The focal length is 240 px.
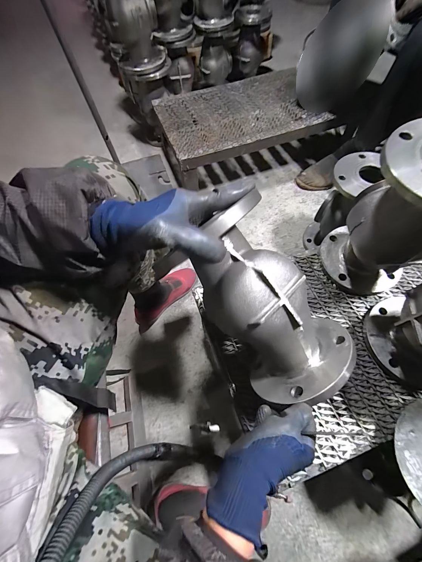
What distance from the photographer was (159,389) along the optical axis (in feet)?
2.110

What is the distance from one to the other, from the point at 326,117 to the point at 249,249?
73.5cm

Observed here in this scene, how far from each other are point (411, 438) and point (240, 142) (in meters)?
0.833

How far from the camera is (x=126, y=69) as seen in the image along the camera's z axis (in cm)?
81.7

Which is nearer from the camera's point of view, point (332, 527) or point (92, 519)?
point (92, 519)

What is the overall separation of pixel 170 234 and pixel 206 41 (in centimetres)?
121.5

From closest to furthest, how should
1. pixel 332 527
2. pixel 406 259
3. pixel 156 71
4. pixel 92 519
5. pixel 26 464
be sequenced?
pixel 26 464
pixel 92 519
pixel 406 259
pixel 332 527
pixel 156 71

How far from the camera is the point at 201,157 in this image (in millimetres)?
756

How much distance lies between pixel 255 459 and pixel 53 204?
325 millimetres

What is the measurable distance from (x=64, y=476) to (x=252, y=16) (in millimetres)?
1471

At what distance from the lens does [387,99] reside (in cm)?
65.7

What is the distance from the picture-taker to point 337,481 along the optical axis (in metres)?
0.517

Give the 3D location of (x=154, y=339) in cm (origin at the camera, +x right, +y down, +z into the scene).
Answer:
(-16.6, 17.2, 69.6)

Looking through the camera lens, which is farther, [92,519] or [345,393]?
[345,393]

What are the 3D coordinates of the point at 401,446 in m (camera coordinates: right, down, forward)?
(0.289, 0.251, 0.358)

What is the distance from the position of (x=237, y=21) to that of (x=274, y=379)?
1311 millimetres

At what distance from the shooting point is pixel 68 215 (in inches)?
8.91

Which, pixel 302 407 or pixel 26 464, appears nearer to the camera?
pixel 26 464

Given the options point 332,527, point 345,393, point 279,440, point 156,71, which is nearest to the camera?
point 279,440

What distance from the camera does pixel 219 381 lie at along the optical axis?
632mm

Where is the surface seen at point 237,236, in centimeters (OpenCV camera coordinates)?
(3.6, -6.0, 31.9)

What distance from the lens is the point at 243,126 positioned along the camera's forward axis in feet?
2.600

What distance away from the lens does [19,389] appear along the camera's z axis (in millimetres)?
218
